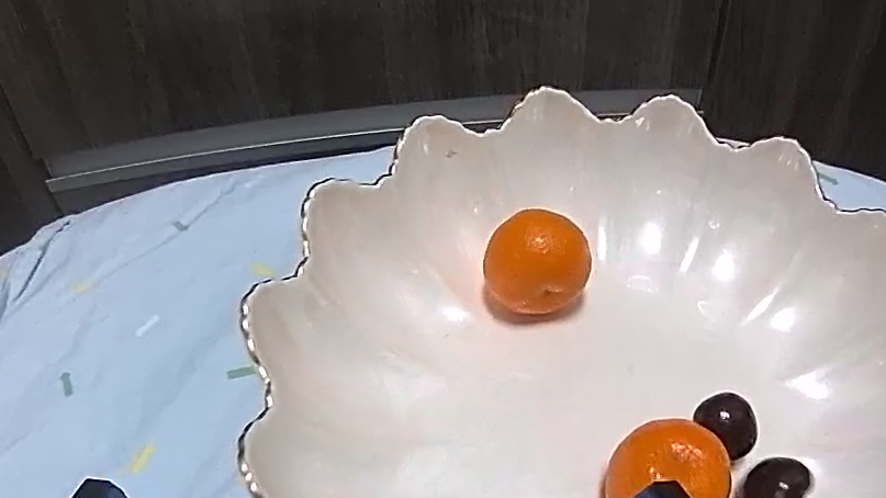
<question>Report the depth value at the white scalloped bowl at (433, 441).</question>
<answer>26.9 centimeters</answer>
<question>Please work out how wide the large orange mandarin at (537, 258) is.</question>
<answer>4.8 centimeters</answer>
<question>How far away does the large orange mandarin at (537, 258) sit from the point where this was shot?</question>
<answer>27.6 centimeters</answer>
